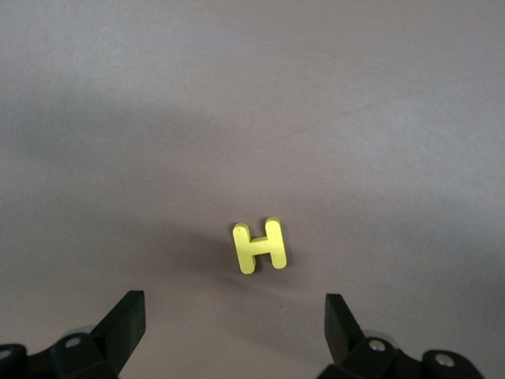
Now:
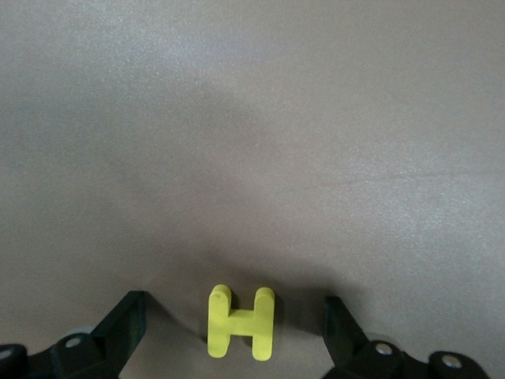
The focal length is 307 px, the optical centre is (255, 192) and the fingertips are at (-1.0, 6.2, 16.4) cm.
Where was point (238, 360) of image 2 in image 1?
[264, 273]
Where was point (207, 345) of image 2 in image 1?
[239, 265]
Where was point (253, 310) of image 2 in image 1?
[266, 233]
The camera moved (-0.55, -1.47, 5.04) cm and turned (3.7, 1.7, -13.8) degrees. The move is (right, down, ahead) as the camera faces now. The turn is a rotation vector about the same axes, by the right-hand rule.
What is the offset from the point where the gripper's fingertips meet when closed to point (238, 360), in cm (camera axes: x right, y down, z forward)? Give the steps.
Match in image 1: (264, 273)
Lens distortion: small
With the camera's turn undone = (264, 273) rotated by (-3.7, -1.7, 13.8) degrees = (233, 293)
Shift in y = 293 - 360 = -67 px
Pixels from centre = 293 - 192 = 101 px
Depth = (focal length × move down - pixels from centre × move ahead) / shift = (307 × (-1.47) - 101 × 5.04) / (-67) = (-451.29 - 509.04) / (-67) = -960.33 / (-67) = 14.3 cm
Right of the camera = (x - centre x) × depth / focal length = (238 - 255) × 14.3 / 307 = -0.8 cm
Down from the camera = (y - centre y) × depth / focal length = (360 - 192) × 14.3 / 307 = 7.8 cm
Offset = (right, down, depth) - fingertips = (-0.8, 7.8, 14.3) - (-1.0, 6.2, 16.4) = (0.2, 1.6, -2.1) cm
Between the fingers? maybe
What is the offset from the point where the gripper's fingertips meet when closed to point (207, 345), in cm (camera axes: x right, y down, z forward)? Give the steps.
Match in image 1: (239, 265)
Lens distortion: small
With the camera's turn undone = (239, 265) rotated by (-3.7, -1.7, 13.8) degrees = (210, 279)
Shift in y = 279 - 345 = -66 px
Pixels from centre = 279 - 192 = 87 px
Depth = (focal length × move down - pixels from centre × move ahead) / shift = (307 × (-1.47) - 87 × 5.04) / (-66) = (-451.29 - 438.48) / (-66) = -889.77 / (-66) = 13.5 cm
Right of the camera = (x - centre x) × depth / focal length = (207 - 255) × 13.5 / 307 = -2.1 cm
Down from the camera = (y - centre y) × depth / focal length = (345 - 192) × 13.5 / 307 = 6.7 cm
Offset = (right, down, depth) - fingertips = (-2.1, 6.7, 13.5) - (-1.0, 6.2, 16.4) = (-1.1, 0.5, -2.9) cm
Between the fingers? maybe
